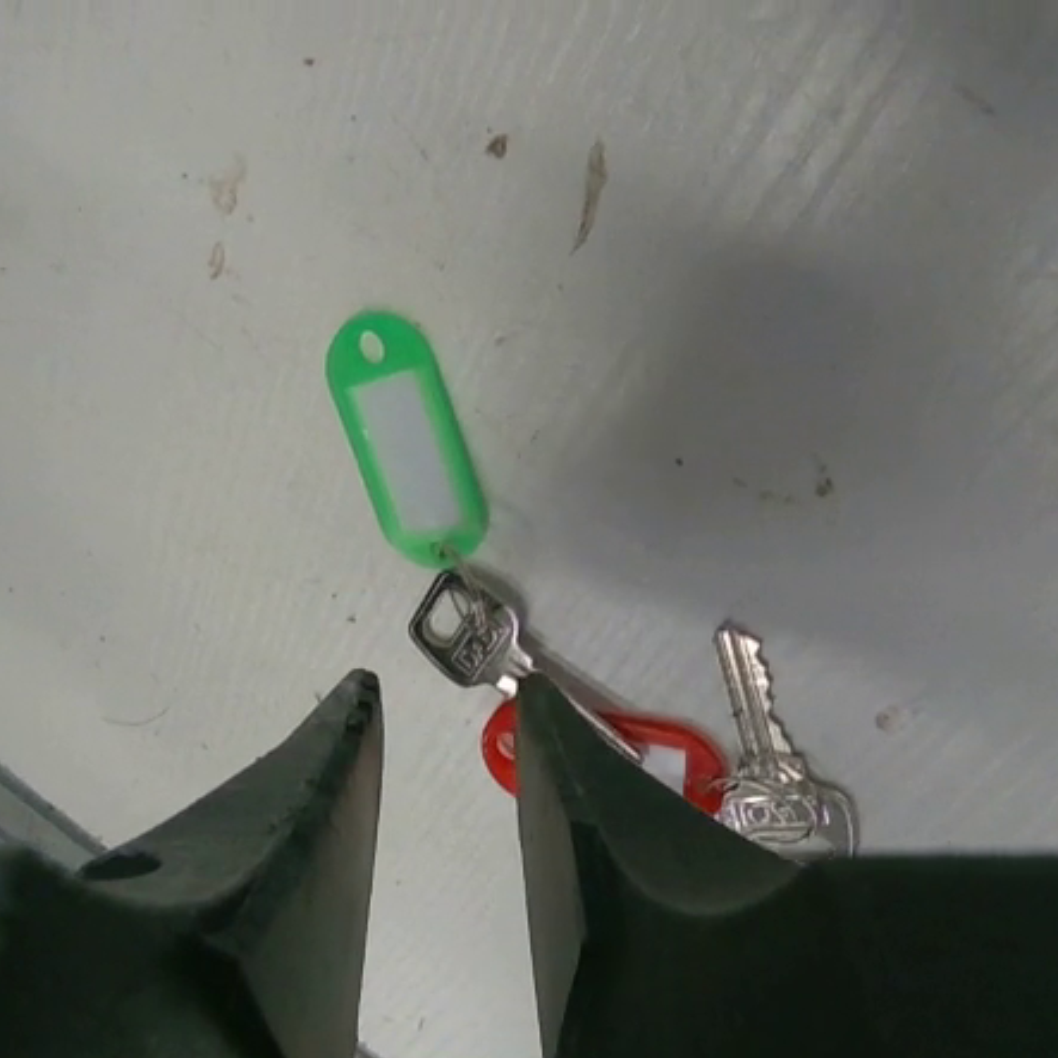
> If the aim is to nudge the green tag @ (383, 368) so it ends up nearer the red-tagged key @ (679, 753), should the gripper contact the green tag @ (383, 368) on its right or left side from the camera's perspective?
Left.
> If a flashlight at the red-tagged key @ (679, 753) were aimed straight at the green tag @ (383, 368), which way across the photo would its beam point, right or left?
Left.
